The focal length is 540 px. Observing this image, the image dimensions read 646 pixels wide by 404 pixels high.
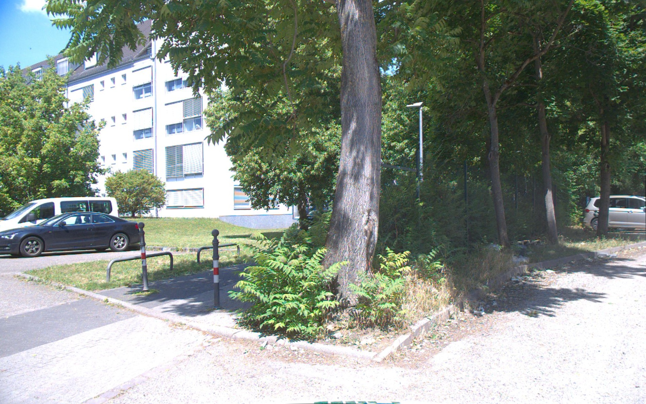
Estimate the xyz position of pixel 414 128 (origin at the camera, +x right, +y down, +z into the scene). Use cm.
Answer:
(326, -252, 2056)

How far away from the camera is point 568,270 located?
35.2 ft

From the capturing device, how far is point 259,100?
7411 mm

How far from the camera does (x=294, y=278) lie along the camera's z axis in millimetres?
5823

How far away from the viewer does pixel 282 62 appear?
7215 mm

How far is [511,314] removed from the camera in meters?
6.94

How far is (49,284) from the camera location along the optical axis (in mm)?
9962

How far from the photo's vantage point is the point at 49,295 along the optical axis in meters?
8.89

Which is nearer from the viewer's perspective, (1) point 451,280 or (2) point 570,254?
(1) point 451,280

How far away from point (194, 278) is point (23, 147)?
20.3 metres

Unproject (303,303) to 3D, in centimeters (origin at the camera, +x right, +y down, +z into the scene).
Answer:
(-25, 104, 566)

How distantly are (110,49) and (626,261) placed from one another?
11.4 meters

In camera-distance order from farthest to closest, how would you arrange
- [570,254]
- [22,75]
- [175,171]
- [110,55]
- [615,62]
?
1. [175,171]
2. [22,75]
3. [615,62]
4. [570,254]
5. [110,55]

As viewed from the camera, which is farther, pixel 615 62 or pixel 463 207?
pixel 615 62

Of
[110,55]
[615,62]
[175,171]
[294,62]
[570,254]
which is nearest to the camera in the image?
[110,55]

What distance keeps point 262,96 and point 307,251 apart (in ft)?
7.46

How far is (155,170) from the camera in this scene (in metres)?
41.7

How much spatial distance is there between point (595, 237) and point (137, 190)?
1109 inches

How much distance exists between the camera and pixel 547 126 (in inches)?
588

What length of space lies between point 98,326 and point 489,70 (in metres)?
10.4

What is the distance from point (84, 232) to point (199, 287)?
10003 mm

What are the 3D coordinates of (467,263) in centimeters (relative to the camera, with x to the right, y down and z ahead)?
(235, 105, 921)

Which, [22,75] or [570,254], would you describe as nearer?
[570,254]
